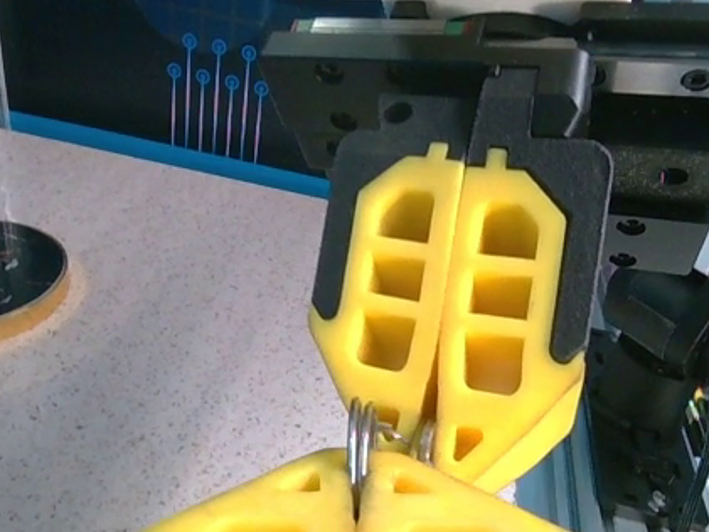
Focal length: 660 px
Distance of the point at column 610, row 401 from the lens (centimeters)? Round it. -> 48 centimeters.
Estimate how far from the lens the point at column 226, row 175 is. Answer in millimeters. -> 795 millimeters.
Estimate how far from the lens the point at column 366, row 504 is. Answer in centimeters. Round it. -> 8 centimeters.
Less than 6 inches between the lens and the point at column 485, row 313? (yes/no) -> Yes.
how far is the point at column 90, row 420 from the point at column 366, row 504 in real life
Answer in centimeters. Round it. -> 41 centimeters.
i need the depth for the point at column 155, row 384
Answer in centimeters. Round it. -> 47 centimeters.
